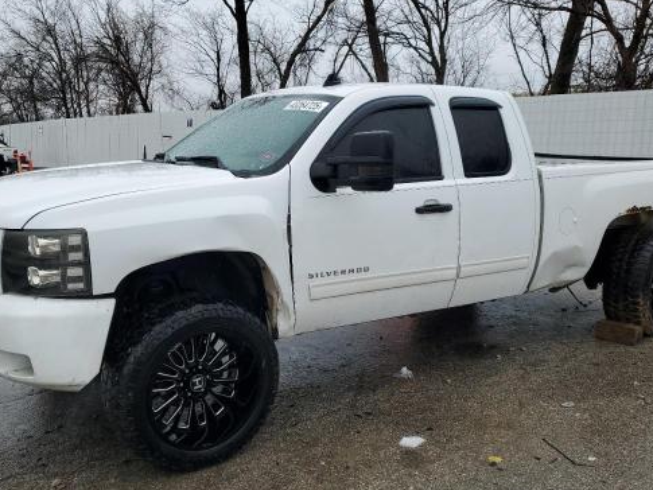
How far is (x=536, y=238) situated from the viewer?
474 centimetres

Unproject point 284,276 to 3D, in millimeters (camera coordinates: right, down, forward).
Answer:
(-218, 165, 3610)

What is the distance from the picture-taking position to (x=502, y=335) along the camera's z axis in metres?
5.79

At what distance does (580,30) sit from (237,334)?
58.6 ft

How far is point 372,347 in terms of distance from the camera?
548 centimetres

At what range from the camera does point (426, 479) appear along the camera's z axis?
3331 mm

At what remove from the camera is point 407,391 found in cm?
453

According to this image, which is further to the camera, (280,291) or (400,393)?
(400,393)

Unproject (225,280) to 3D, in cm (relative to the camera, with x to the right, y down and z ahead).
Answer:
(-54, 19, 373)

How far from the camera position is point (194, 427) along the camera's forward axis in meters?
3.40

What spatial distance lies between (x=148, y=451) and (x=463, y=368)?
2535mm

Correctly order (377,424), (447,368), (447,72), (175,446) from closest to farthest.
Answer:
1. (175,446)
2. (377,424)
3. (447,368)
4. (447,72)

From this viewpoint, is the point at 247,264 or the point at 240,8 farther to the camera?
the point at 240,8

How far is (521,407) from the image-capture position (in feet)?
14.0

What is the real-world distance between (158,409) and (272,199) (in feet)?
3.83

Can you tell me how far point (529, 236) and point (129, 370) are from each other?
2811 mm

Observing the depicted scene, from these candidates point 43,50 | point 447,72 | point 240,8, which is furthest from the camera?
point 43,50

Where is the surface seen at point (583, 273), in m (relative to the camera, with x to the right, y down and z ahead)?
(1.93, 0.22, 5.26)

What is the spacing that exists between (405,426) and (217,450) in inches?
45.1

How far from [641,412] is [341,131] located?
245cm

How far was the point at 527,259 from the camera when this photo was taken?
4705mm

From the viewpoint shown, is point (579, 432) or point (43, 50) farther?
point (43, 50)

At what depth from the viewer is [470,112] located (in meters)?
4.57
